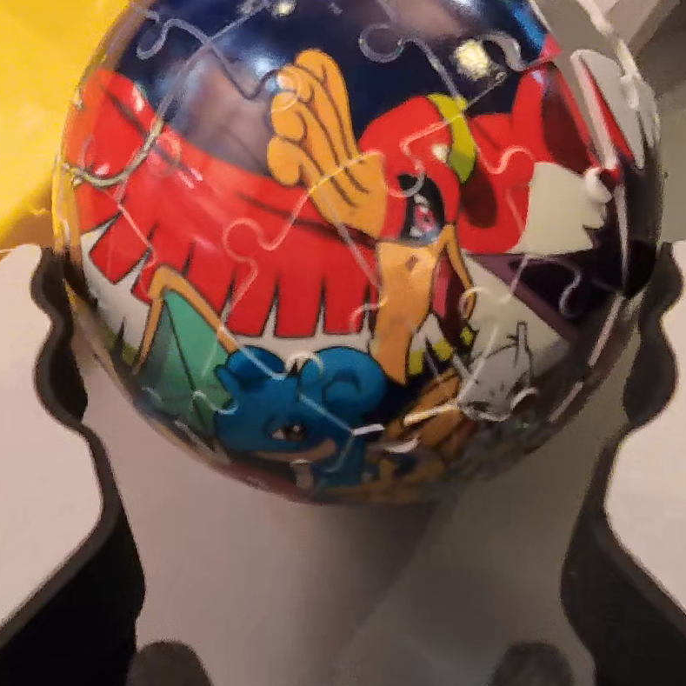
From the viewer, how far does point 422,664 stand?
19.5 centimetres

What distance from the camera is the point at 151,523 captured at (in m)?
0.221

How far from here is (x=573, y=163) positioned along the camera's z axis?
103 millimetres

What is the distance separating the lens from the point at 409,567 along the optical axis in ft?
0.667

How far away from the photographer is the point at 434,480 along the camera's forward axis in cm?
12.2

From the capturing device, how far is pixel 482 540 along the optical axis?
202mm

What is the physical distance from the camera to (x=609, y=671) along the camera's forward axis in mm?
74

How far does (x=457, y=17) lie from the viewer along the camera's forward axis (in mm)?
99

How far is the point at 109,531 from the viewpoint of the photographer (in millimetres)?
72
